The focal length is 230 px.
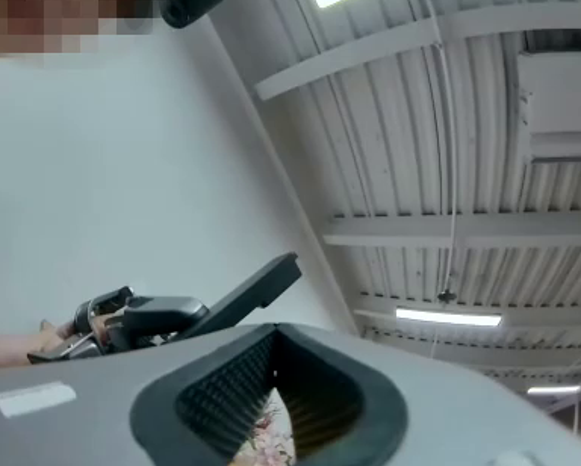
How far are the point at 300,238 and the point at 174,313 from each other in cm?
225.2

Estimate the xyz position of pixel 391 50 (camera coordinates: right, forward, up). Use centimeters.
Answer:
(62.7, 107.6, 108.4)

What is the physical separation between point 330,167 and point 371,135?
54.7 centimetres

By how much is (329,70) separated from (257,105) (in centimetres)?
67.0

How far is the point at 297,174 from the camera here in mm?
2190

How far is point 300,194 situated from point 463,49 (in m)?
1.804

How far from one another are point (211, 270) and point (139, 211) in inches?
25.25

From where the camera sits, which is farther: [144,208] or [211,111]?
[211,111]

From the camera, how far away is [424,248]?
96.41 inches

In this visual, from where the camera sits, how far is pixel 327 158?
216.7 centimetres

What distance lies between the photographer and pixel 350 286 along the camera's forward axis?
3388 mm

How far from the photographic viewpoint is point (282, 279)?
0.194 m

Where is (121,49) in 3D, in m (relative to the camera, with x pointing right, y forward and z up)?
(-1.010, 0.909, 1.090)

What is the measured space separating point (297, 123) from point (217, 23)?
1122 millimetres

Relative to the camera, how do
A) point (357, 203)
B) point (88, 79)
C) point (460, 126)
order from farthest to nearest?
point (357, 203) → point (460, 126) → point (88, 79)

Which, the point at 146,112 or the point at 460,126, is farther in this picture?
the point at 460,126

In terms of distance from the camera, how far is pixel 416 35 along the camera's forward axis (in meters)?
0.948

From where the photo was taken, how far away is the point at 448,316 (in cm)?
216.4

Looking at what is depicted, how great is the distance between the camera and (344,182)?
2298mm

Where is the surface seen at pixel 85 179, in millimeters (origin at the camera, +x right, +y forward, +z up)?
(-1055, 902, 258)

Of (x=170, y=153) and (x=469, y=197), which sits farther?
(x=469, y=197)

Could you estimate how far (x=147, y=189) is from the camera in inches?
46.34

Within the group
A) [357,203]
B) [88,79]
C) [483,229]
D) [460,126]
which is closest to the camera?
[88,79]
